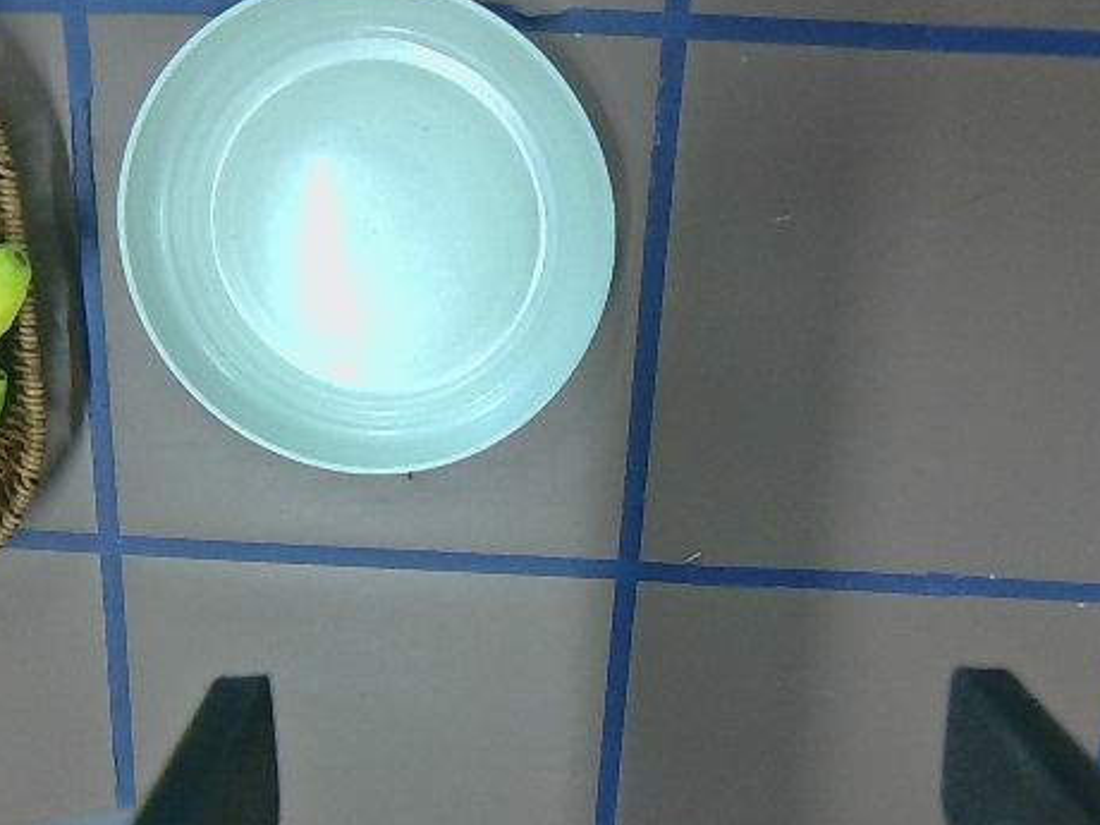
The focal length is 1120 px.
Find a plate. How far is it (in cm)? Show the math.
Location: (369, 211)
Edge pixels: (120, 223), (613, 223)
Span in pixels = 613 − 120 = 493 px
Actual span ≈ 19.5 cm
Distance from the camera = focal length × actual span ÷ span in pixels = 1120 × 19.5 ÷ 493 = 44.3 cm
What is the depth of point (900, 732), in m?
0.536
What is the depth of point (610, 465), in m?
0.497
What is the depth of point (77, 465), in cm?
50.1
